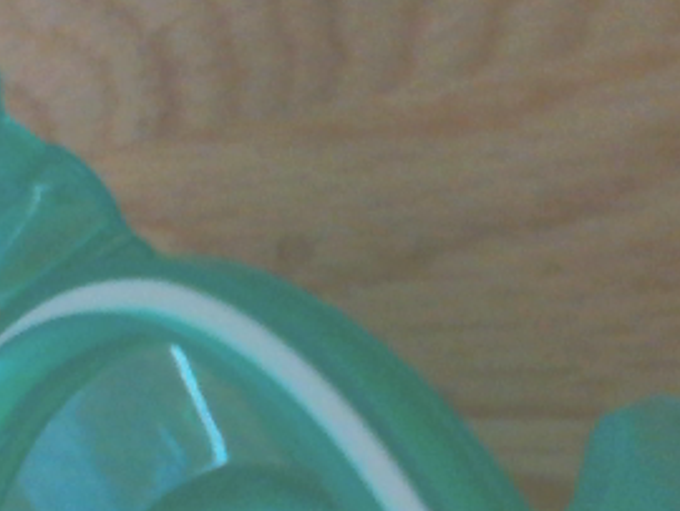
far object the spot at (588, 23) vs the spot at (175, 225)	the spot at (175, 225)
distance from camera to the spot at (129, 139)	8 in
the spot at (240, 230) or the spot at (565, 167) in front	the spot at (565, 167)
